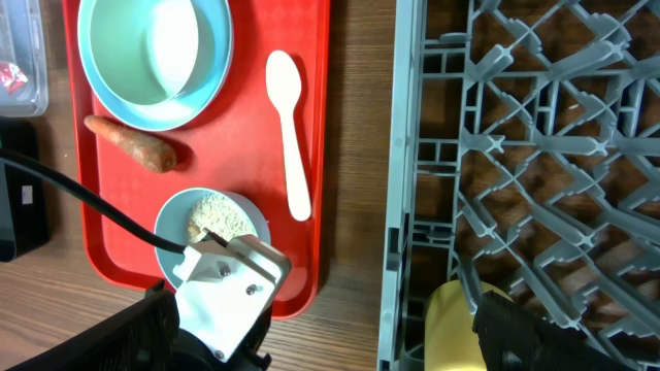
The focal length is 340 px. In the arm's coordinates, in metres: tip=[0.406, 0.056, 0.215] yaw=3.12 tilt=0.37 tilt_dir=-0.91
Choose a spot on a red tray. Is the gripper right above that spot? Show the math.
Red tray: at (232, 161)
Where the gripper would land: (386, 189)
Error right in the image ≈ -0.160 m
Error up in the image ≈ 0.023 m
Image right, in the arm's axes = (cos(yaw), sin(yaw)) = (cos(3.12), sin(3.12)) = (-1.000, 0.022)
Image up, in the arm's axes = (-sin(yaw), cos(yaw)) = (-0.022, -1.000)
Move = error right × image right + error up × image up = -0.160 × (-1.000, 0.022) + 0.023 × (-0.022, -1.000) = (0.159, -0.027) m
Goal = tip + move = (0.406, 0.056) + (0.159, -0.027) = (0.565, 0.029) m
Length of the move = √(0.159² + (-0.027)²) = 0.161 m
Lined up (within 0.02 m)? 0.161 ≥ 0.02, so no
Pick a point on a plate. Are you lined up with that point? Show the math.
Plate: at (163, 116)
Where the gripper would land: (386, 189)
Error right in the image ≈ -0.237 m
Error up in the image ≈ 0.068 m
Image right, in the arm's axes = (cos(yaw), sin(yaw)) = (cos(3.12), sin(3.12)) = (-1.000, 0.022)
Image up, in the arm's axes = (-sin(yaw), cos(yaw)) = (-0.022, -1.000)
Move = error right × image right + error up × image up = -0.237 × (-1.000, 0.022) + 0.068 × (-0.022, -1.000) = (0.236, -0.073) m
Goal = tip + move = (0.406, 0.056) + (0.236, -0.073) = (0.642, -0.017) m
Length of the move = √(0.236² + (-0.073)²) = 0.247 m
Lined up (within 0.02 m)? 0.247 ≥ 0.02, so no
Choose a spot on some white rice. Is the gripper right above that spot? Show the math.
White rice: at (217, 215)
Where the gripper would land: (386, 189)
Error right in the image ≈ -0.172 m
Error up in the image ≈ -0.034 m
Image right, in the arm's axes = (cos(yaw), sin(yaw)) = (cos(3.12), sin(3.12)) = (-1.000, 0.022)
Image up, in the arm's axes = (-sin(yaw), cos(yaw)) = (-0.022, -1.000)
Move = error right × image right + error up × image up = -0.172 × (-1.000, 0.022) + (-0.034) × (-0.022, -1.000) = (0.173, 0.030) m
Goal = tip + move = (0.406, 0.056) + (0.173, 0.030) = (0.579, 0.086) m
Length of the move = √(0.173² + 0.030²) = 0.176 m
Lined up (within 0.02 m)? 0.176 ≥ 0.02, so no
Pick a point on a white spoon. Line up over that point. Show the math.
White spoon: at (283, 75)
Where the gripper would land: (386, 189)
Error right in the image ≈ -0.096 m
Error up in the image ≈ 0.104 m
Image right, in the arm's axes = (cos(yaw), sin(yaw)) = (cos(3.12), sin(3.12)) = (-1.000, 0.022)
Image up, in the arm's axes = (-sin(yaw), cos(yaw)) = (-0.022, -1.000)
Move = error right × image right + error up × image up = -0.096 × (-1.000, 0.022) + 0.104 × (-0.022, -1.000) = (0.094, -0.106) m
Goal = tip + move = (0.406, 0.056) + (0.094, -0.106) = (0.500, -0.050) m
Length of the move = √(0.094² + (-0.106)²) = 0.142 m
Lined up already (within 0.02 m)? 0.142 ≥ 0.02, so no
